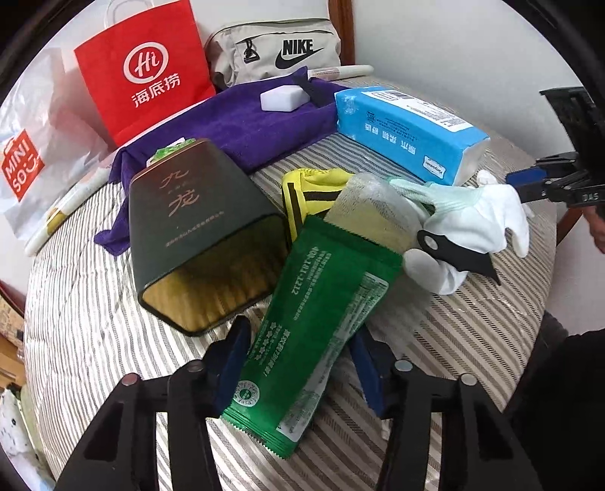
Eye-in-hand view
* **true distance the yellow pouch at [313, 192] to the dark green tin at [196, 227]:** 102 mm
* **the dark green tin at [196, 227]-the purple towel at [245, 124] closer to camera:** the dark green tin
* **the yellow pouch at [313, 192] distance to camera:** 172 mm
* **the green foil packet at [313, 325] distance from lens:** 106 mm
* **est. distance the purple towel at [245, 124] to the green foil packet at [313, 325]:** 299 mm
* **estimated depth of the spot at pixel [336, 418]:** 102 mm
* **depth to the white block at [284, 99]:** 271 mm
